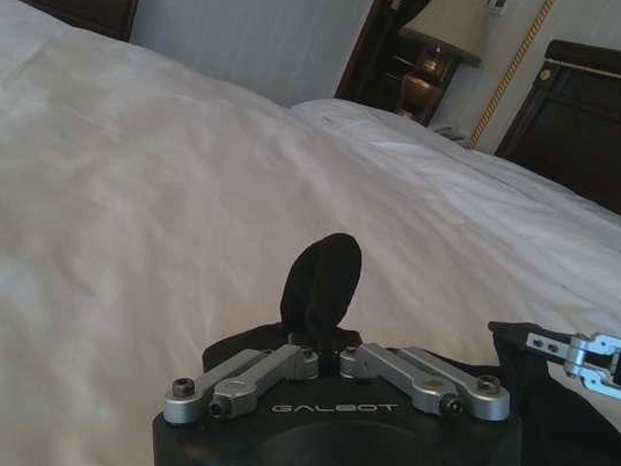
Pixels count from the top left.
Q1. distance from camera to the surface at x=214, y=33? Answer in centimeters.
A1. 305.9 centimeters.

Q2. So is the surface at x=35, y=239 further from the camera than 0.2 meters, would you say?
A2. Yes.

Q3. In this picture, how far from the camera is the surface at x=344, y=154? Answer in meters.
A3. It's 0.873 meters away.

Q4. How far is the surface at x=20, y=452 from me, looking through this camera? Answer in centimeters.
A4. The depth is 16.7 centimeters.

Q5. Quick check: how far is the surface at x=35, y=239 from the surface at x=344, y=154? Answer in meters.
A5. Looks like 0.665 meters.

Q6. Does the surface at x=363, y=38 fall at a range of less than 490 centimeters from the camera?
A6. Yes.

